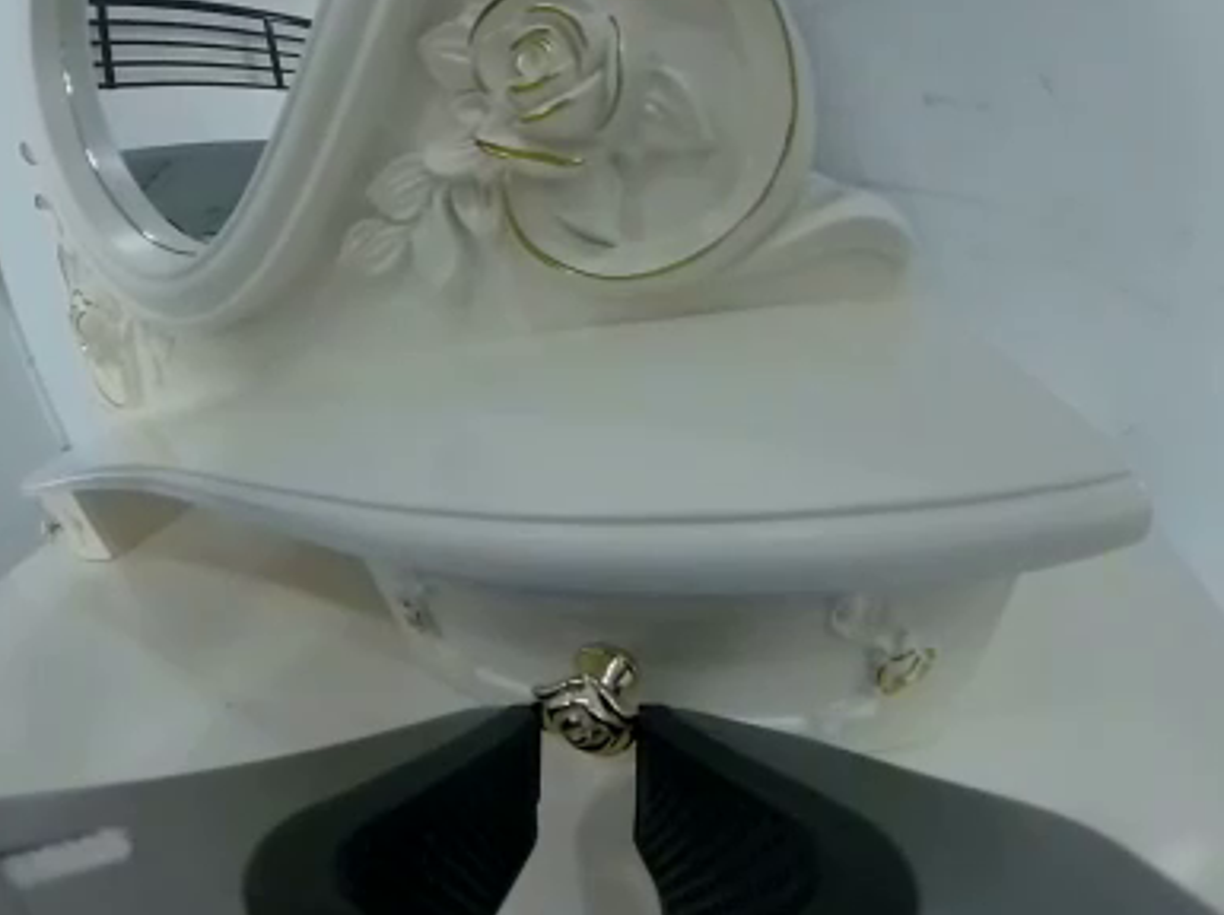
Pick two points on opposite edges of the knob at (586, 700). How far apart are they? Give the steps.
Actual size ~ 2.3 cm
Edges: (538, 700), (637, 700)
Size in pixels = 637 - 538 = 99 px
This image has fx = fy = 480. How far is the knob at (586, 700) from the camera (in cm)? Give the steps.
Depth = focal length * actual size / size in pixels = 480 * 2.3 / 99 = 11.2 cm
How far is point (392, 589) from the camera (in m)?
0.142
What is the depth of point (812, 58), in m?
0.118
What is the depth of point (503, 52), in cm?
13.5
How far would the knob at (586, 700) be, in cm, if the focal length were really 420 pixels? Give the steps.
Depth = focal length * actual size / size in pixels = 420 * 2.3 / 99 = 9.8 cm
